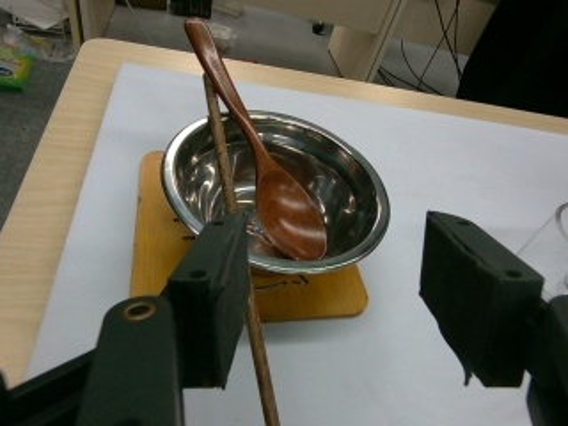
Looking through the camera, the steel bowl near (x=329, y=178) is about 27.5 centimeters away.
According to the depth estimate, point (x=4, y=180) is 105.7 centimeters from the camera.
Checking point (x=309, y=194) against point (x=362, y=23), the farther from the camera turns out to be point (x=362, y=23).
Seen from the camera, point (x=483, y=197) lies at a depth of 35.8 centimeters.
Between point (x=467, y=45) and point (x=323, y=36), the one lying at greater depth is point (x=323, y=36).
